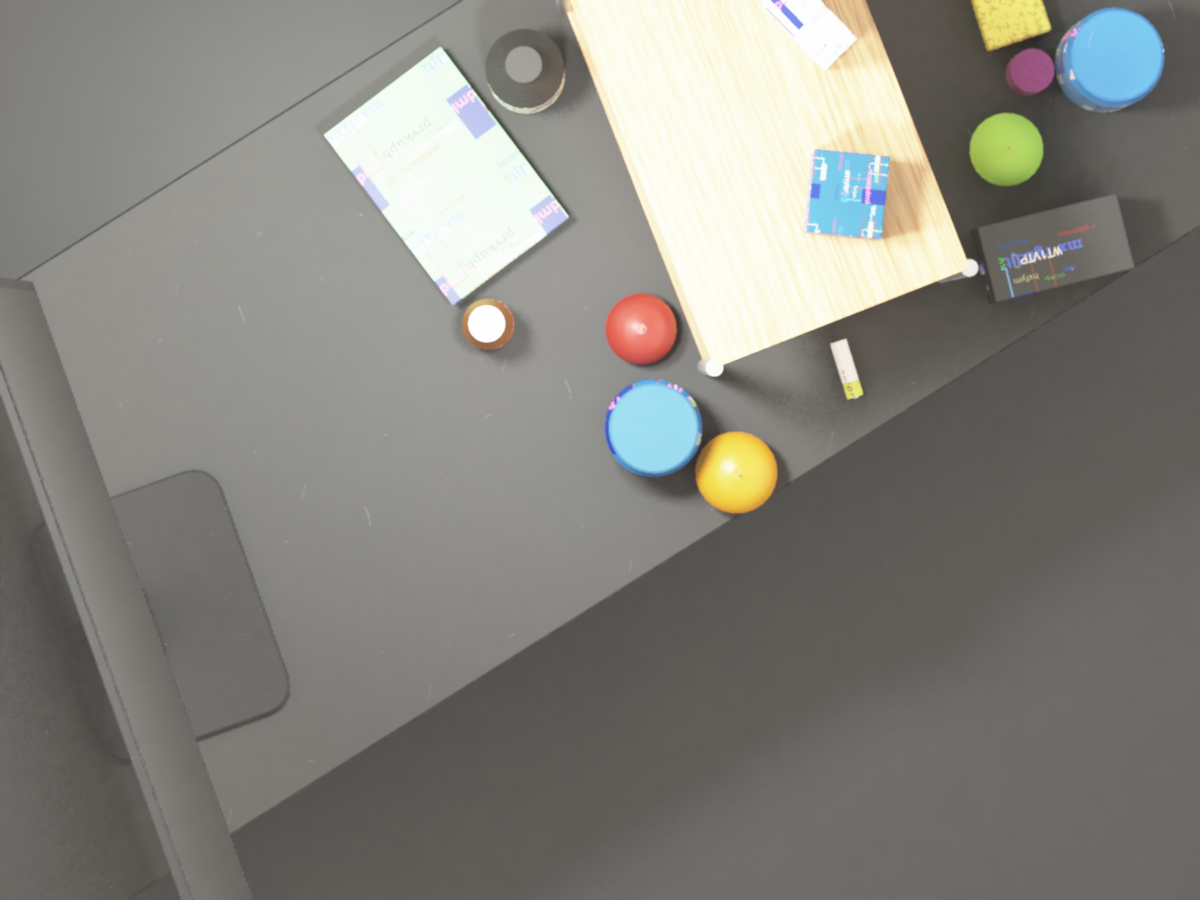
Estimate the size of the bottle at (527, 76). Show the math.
Actual span ≈ 7.2 cm
Edges: (512, 31), (539, 112)
Apparent span = √((539 − 512)² + (112 − 31)²) = 85 px
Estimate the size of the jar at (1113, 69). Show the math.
Actual span ≈ 8.1 cm
Edges: (1087, 16), (1131, 103)
Apparent span = √((1131 − 1087)² + (103 − 16)²) = 97 px
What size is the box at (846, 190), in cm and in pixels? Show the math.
Actual span ≈ 6.5 cm
Edges: (842, 236), (850, 152)
Apparent span = √((850 − 842)² + (236 − 152)²) = 84 px
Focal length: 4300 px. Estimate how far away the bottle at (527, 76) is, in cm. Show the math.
Distance from the camera = focal length × actual span ÷ apparent span = 4300 × 7.2 ÷ 85 = 364.2 cm
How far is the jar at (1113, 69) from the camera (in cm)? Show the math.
Distance from the camera = focal length × actual span ÷ apparent span = 4300 × 8.1 ÷ 97 = 359.1 cm
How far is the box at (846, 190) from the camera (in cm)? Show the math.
Distance from the camera = focal length × actual span ÷ apparent span = 4300 × 6.5 ÷ 84 = 332.7 cm
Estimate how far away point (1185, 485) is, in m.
4.37
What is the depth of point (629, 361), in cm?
365.3
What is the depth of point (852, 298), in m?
3.40
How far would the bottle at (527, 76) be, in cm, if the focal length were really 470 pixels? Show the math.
Distance from the camera = focal length × actual span ÷ apparent span = 470 × 7.2 ÷ 85 = 39.8 cm
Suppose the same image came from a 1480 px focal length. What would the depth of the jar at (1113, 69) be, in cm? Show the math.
Distance from the camera = focal length × actual span ÷ apparent span = 1480 × 8.1 ÷ 97 = 123.6 cm
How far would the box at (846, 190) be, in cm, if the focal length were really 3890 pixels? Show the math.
Distance from the camera = focal length × actual span ÷ apparent span = 3890 × 6.5 ÷ 84 = 301.0 cm
